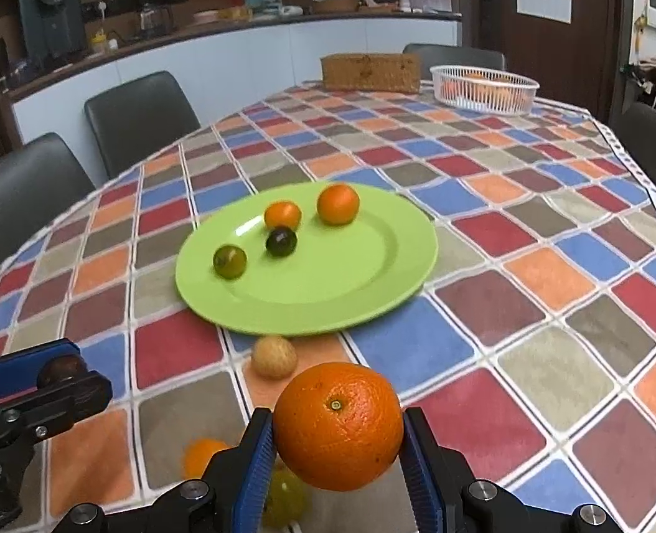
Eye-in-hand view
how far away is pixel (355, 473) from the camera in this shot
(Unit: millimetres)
approximately 93 millimetres

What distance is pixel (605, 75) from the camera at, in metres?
approximately 1.638 metres

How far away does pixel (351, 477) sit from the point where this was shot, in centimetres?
approximately 9.3 centimetres

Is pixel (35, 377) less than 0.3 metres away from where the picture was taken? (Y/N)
Y

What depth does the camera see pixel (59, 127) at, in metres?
approximately 0.857 metres

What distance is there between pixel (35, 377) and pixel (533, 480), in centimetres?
approximately 25.7 centimetres

